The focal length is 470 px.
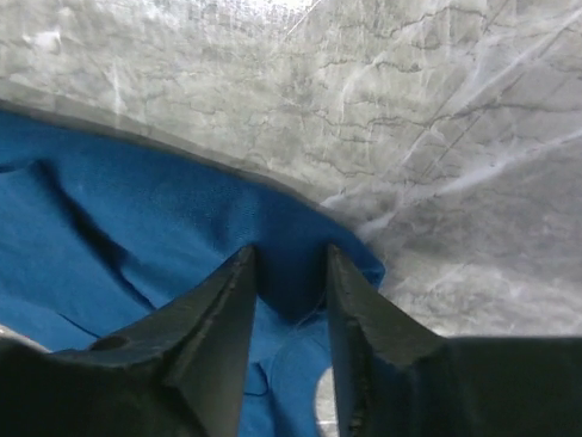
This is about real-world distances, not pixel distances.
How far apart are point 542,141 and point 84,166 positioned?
14.5cm

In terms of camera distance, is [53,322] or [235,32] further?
[53,322]

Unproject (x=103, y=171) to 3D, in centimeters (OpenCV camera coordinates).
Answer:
(-6.5, -1.6, 16.4)

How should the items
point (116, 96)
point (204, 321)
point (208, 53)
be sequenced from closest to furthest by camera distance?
point (204, 321)
point (208, 53)
point (116, 96)

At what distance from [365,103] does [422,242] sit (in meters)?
0.051

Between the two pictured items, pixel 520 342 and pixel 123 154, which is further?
pixel 123 154

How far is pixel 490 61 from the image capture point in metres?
0.104

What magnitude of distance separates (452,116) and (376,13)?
3.2cm

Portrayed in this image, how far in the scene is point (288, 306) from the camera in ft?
0.558

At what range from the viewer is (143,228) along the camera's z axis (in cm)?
17.0

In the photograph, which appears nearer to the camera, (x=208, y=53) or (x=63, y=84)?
(x=208, y=53)

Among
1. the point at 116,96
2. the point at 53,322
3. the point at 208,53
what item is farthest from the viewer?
the point at 53,322

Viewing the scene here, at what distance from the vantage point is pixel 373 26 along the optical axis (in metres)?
0.109

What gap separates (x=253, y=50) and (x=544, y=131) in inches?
3.05

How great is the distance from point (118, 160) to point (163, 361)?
0.114 metres

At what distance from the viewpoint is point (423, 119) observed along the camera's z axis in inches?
4.74

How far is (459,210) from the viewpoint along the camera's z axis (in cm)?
13.5

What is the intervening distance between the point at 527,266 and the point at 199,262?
4.37 inches

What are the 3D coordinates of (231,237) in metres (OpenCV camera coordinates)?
(-0.020, 0.006, 0.159)

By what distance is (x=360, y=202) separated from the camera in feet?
0.484

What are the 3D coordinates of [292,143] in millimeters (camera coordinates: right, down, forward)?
(1, -23, 142)

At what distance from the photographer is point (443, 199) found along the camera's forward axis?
13.5 cm

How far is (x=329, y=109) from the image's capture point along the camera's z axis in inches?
5.09
